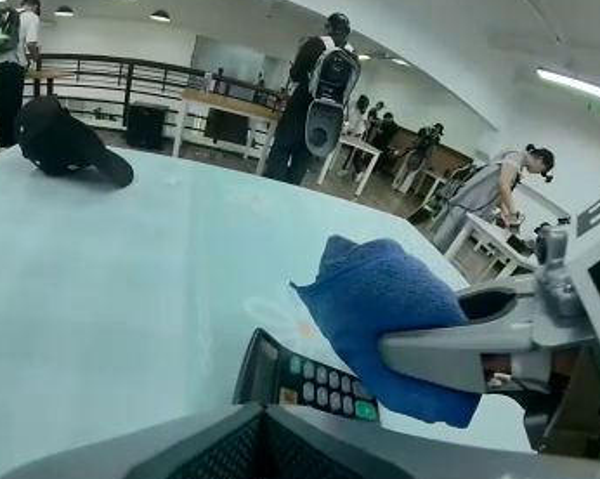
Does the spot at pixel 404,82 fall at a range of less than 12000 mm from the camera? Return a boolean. True
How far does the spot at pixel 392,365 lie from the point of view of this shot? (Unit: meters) 0.160 m
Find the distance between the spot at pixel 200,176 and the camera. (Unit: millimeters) 563 mm
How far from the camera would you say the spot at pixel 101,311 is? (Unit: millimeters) 200 mm
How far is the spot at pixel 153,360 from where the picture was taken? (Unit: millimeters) 185 mm
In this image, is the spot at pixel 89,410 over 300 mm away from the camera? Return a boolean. False
